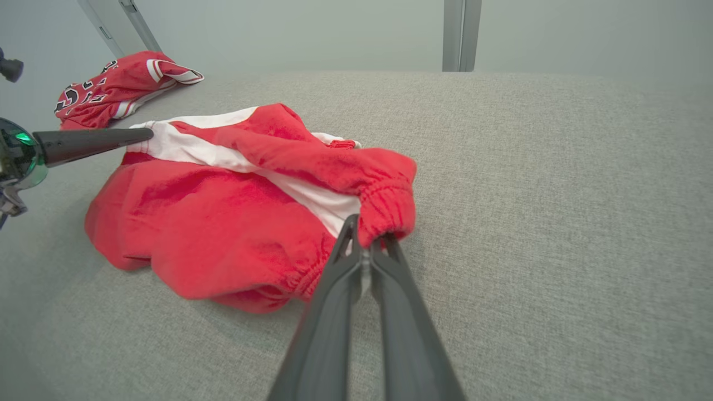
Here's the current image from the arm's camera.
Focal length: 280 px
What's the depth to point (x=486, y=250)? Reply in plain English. Point (x=486, y=250) lies at roughly 157 mm from the camera.
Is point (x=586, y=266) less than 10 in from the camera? Yes.
